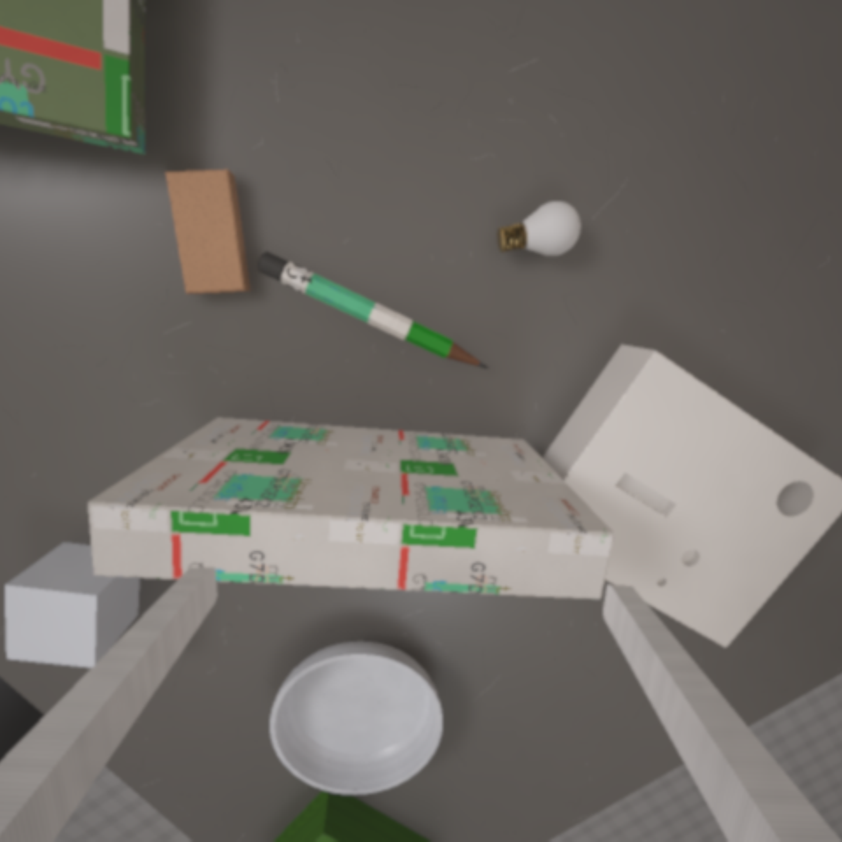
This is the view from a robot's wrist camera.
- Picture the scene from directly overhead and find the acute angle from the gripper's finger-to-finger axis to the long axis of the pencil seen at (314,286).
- about 23 degrees
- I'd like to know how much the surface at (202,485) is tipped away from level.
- about 90 degrees
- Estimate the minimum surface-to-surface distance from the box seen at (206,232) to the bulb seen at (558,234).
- about 5 in
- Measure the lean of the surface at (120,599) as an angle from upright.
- about 0 degrees
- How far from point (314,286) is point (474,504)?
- about 5 in
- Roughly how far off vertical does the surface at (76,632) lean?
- about 90 degrees
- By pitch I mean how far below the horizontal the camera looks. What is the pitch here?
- about 76 degrees
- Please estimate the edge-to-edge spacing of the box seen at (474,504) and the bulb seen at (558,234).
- about 4 in
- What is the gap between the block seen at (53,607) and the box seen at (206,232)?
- about 6 in
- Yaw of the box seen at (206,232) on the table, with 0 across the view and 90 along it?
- about 87 degrees
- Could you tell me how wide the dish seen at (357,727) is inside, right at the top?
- about 4 in
